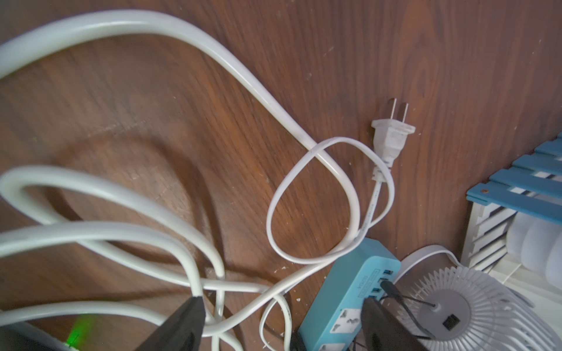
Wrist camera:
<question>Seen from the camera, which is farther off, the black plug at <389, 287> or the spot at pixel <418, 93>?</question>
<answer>black plug at <389, 287></answer>
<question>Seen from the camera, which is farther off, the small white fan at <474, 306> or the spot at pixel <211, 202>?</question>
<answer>small white fan at <474, 306></answer>
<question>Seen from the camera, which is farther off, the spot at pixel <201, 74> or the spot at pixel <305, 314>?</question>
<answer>spot at pixel <305, 314></answer>
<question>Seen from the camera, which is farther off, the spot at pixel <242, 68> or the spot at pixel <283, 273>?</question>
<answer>spot at pixel <283, 273></answer>
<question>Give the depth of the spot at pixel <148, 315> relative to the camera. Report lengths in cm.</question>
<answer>14.8</answer>
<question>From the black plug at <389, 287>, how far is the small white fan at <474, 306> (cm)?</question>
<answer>9.2</answer>
